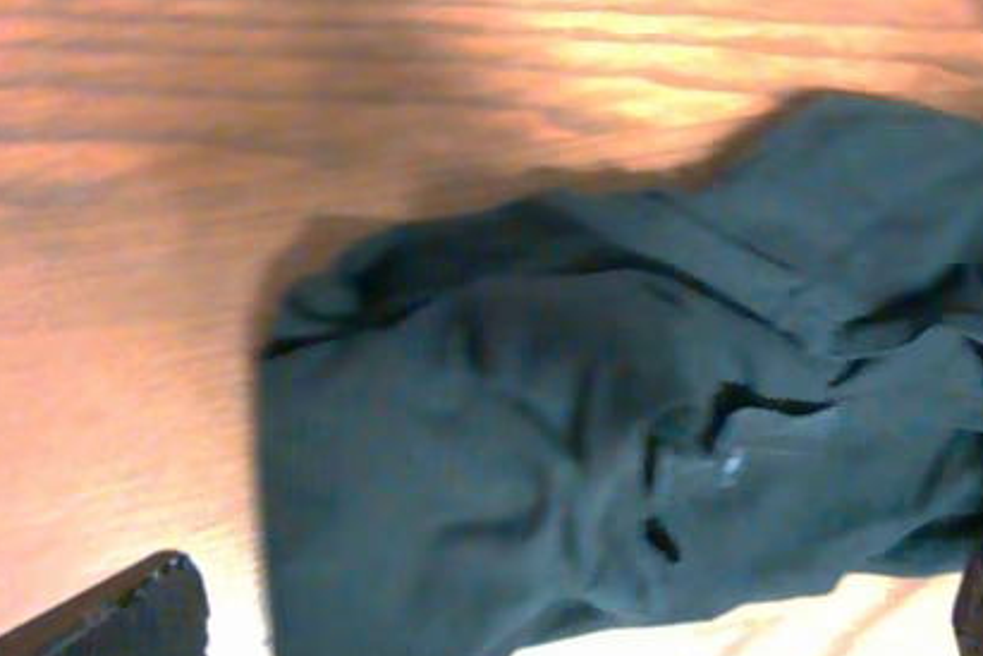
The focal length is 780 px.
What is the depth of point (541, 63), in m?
0.28
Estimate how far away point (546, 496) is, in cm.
23.7
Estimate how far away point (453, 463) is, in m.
0.23
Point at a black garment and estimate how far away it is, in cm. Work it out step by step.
Position in the image: (642, 408)
Edges: (640, 194), (711, 617)
Apparent size = √((711 − 640)² + (617 − 194)²) = 429 px
True size ≈ 14.4 cm
Distance = focal length × true size ÷ apparent size = 780 × 14.4 ÷ 429 = 26.2 cm
